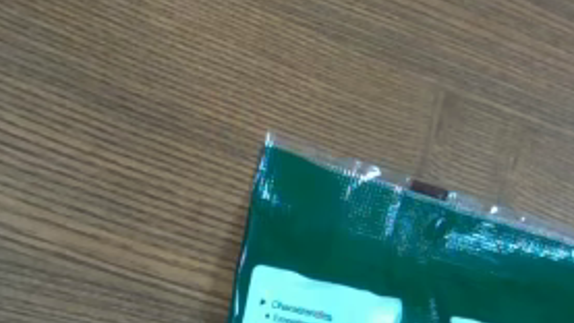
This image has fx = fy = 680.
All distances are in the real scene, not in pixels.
- Distance (point (144, 247), point (40, 81)): 0.060 m.
- distance from camera to point (425, 218): 0.243 m.
- point (144, 247) depth (from camera): 0.205 m.
- point (440, 152) compared to point (40, 81), nearer: Point (40, 81).
